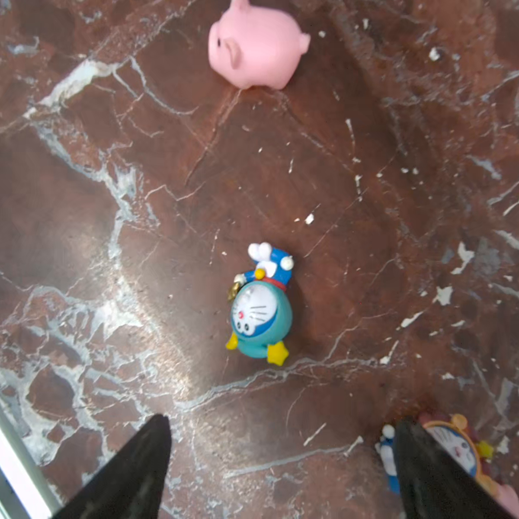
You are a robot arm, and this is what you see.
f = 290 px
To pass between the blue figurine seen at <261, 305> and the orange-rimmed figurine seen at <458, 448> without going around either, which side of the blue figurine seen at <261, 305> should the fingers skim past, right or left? right
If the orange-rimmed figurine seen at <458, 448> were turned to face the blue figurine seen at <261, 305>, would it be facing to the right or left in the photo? left
